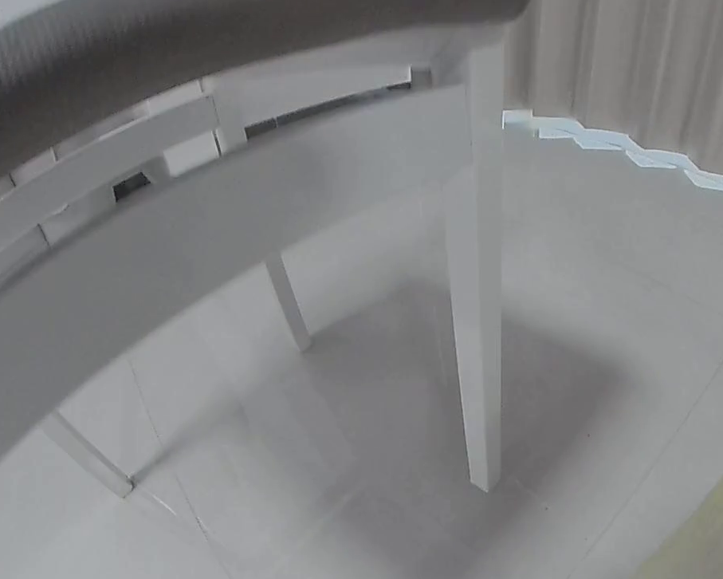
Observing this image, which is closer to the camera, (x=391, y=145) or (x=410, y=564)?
(x=391, y=145)

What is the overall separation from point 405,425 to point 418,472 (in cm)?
7.3

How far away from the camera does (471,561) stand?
34.5 centimetres

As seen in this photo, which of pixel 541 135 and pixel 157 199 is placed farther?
pixel 541 135

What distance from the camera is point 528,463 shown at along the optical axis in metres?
0.41

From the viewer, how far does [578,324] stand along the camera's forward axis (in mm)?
576

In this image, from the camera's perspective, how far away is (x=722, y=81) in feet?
2.73

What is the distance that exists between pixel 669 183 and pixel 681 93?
31.0cm

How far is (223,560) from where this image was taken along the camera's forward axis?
0.42 metres

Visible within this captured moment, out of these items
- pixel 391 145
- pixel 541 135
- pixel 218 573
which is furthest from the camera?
pixel 541 135

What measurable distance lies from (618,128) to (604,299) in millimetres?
952

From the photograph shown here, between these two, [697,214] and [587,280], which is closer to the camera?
[587,280]

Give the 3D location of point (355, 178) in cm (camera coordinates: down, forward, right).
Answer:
(-4.5, 17.3, -0.4)

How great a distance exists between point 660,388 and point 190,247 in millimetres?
559

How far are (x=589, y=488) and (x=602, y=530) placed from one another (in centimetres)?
5.3

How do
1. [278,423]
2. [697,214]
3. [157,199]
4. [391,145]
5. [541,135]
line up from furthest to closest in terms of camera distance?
1. [541,135]
2. [697,214]
3. [278,423]
4. [391,145]
5. [157,199]

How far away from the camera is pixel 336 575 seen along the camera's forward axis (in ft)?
1.23

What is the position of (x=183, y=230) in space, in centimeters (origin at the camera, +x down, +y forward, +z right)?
(-1.9, 13.5, -5.6)

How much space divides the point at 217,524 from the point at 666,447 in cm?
56.9

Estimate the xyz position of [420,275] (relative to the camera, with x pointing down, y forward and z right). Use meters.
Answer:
(-0.027, 0.770, 0.106)

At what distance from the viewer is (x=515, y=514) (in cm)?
37.1

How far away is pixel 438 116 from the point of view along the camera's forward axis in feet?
0.60

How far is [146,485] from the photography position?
1.772ft
